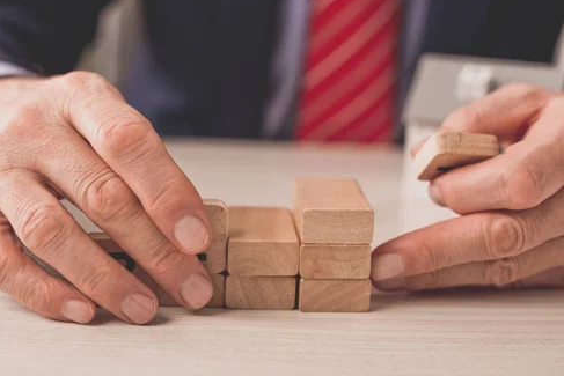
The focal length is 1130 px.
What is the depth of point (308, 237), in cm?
40.8
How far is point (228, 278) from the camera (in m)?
0.415
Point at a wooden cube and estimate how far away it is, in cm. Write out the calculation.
Pixel: (453, 152)
Opposite edges: (414, 163), (497, 140)
Apparent size = sqrt((497 - 414)**2 + (163 - 140)**2) = 86 px
Real size ~ 3.3 cm
Depth = focal length * real size / apparent size = 1130 * 3.3 / 86 = 43.4 cm
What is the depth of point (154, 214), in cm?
39.8
